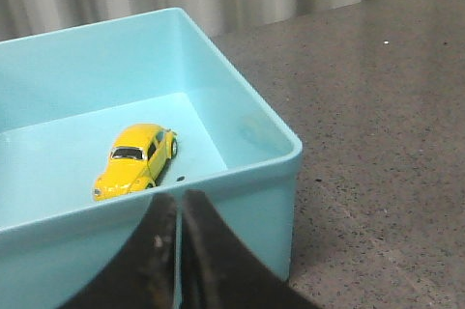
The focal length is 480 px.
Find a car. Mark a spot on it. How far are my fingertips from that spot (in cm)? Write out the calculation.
Where the fingertips would meet: pixel (173, 249), depth ≈ 11.6 cm
Car: pixel (145, 147), depth ≈ 39.2 cm
Ahead = object depth − fingertip depth = 39.2 − 11.6 = 27.6 cm
Right of the fingertips ≈ -2.4 cm
Down from the fingertips ≈ -0.6 cm
Total distance = √(ahead² + right² + down²) = √(27.6² + (-2.4)² + (-0.6)²) = 27.7 cm
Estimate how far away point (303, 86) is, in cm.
54.4
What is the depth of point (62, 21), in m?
0.676
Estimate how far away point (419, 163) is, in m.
0.393
